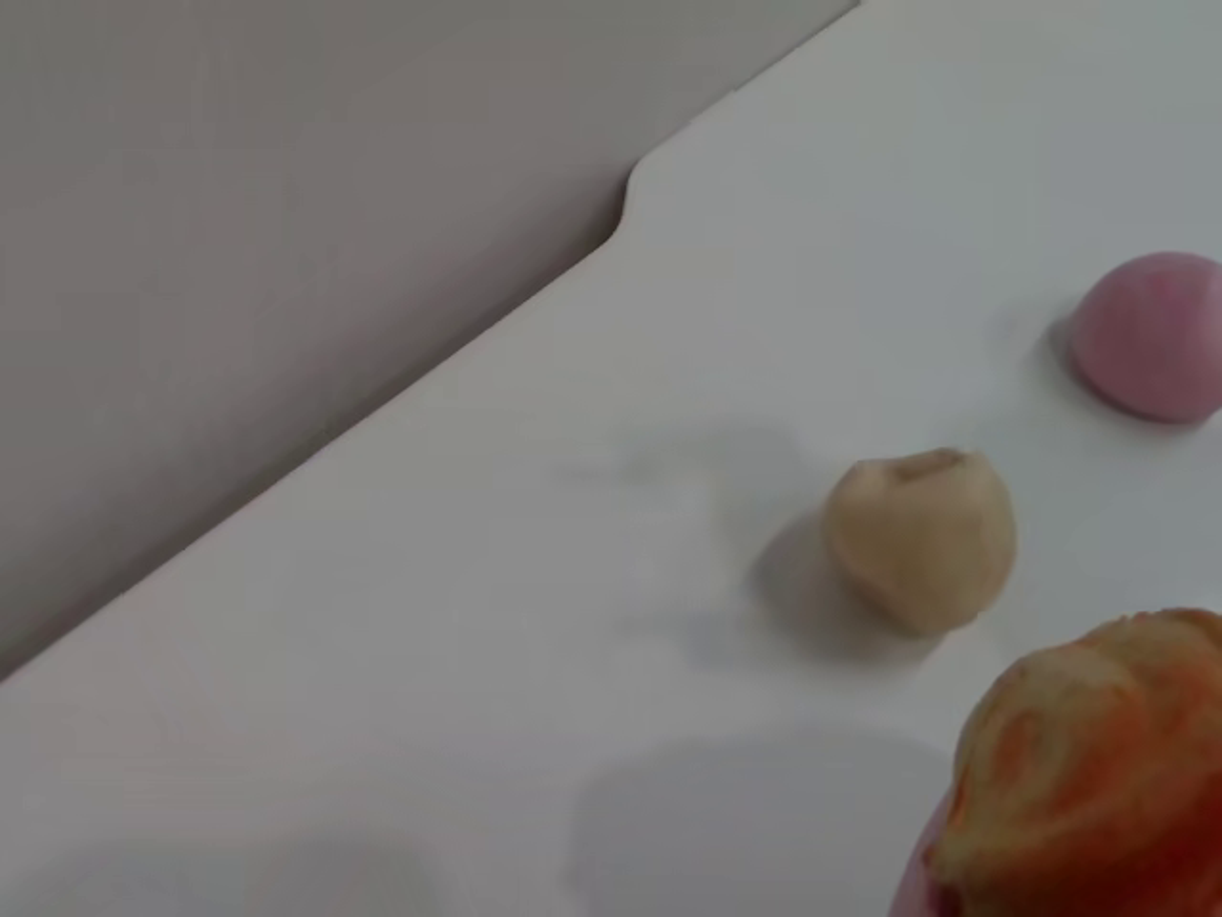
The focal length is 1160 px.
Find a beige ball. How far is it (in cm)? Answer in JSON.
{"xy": [919, 526], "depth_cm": 33.8}
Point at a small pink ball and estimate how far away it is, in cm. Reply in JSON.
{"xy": [1148, 325], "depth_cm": 41.6}
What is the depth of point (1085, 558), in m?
0.39
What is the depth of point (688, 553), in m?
0.38
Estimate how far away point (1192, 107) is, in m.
0.57
